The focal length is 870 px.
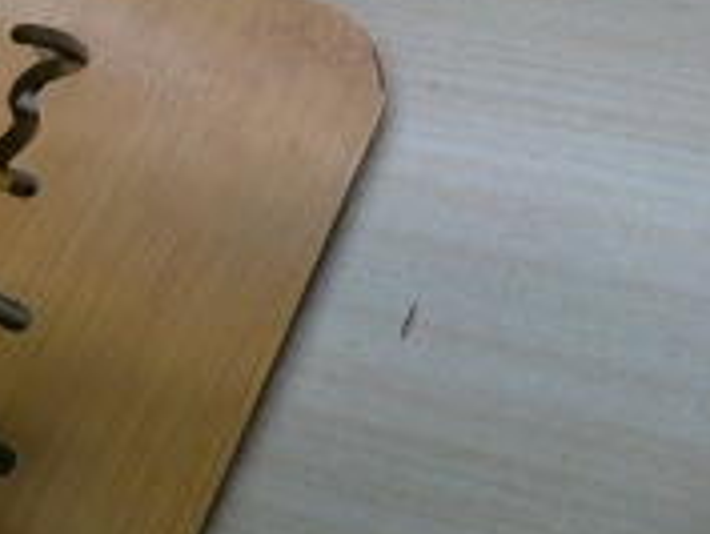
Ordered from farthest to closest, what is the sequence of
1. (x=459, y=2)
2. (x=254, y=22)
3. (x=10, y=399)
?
(x=459, y=2), (x=254, y=22), (x=10, y=399)

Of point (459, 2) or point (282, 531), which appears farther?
point (459, 2)

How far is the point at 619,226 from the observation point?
116 mm

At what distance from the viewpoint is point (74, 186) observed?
9.8cm

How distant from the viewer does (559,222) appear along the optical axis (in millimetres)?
117

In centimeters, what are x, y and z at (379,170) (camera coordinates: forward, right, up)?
(12.2, 0.3, 1.4)

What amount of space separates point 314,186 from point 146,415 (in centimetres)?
3.9

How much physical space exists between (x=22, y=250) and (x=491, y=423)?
0.190ft

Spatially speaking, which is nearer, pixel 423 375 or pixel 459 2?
pixel 423 375

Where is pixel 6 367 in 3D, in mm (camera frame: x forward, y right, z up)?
(91, -37, -11)

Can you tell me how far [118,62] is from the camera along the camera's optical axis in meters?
0.105

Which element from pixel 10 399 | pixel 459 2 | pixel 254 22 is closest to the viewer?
pixel 10 399

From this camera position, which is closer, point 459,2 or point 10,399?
point 10,399

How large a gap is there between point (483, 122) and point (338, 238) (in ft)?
0.089

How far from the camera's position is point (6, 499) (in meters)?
0.086

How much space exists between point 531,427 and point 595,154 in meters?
0.040

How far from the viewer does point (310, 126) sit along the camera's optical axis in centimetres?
11.3

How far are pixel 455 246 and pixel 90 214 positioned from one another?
4.7cm

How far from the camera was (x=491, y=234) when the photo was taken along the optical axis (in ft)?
0.382

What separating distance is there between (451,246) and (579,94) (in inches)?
1.21

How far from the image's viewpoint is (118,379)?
0.301 feet

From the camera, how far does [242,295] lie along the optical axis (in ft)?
0.318

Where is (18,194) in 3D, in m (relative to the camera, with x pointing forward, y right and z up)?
(0.098, -0.039, 0.008)
